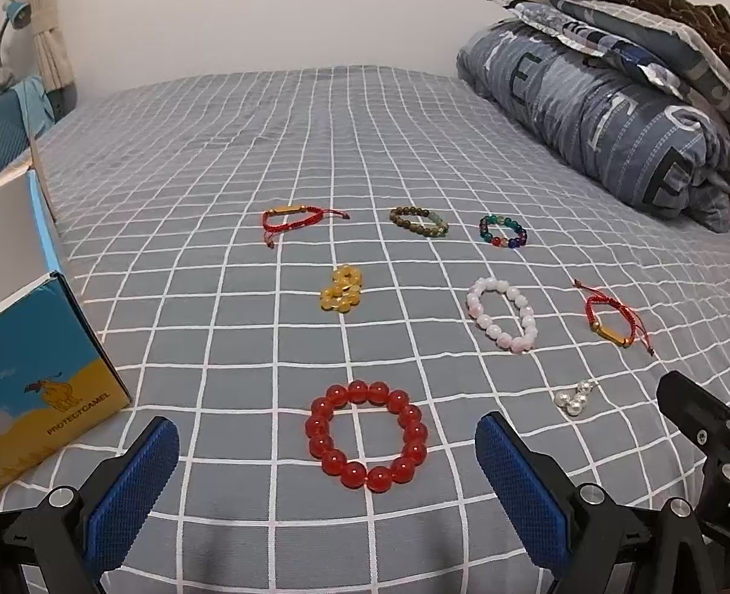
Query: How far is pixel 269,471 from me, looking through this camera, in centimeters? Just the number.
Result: 17.7
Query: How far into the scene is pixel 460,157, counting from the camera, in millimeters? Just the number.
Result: 625
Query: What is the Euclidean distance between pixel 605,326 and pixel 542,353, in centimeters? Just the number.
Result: 9.6
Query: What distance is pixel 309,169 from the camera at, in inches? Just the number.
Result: 20.5
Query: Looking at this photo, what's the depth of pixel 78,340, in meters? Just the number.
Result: 0.155
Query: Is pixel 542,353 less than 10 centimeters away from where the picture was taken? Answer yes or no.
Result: no
